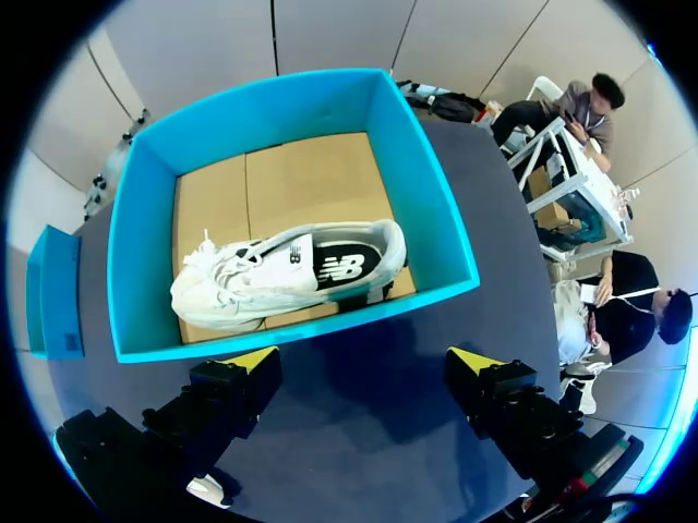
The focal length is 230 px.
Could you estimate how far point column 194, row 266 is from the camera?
201 millimetres
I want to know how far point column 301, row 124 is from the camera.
295 millimetres
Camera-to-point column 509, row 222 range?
377 millimetres
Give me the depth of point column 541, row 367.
334 millimetres
